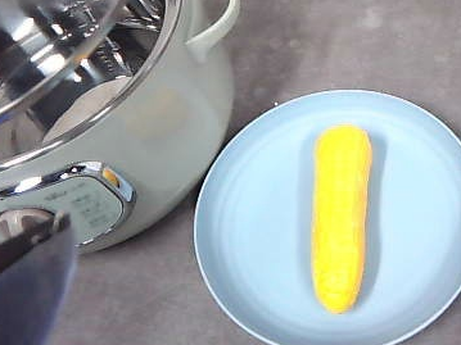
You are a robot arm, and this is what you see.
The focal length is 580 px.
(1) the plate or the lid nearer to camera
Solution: The plate.
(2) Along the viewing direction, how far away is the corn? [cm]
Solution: 37.8 cm.
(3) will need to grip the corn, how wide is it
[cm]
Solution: 3.6 cm.
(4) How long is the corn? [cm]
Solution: 13.1 cm.
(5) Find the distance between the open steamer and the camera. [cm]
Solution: 39.1 cm.
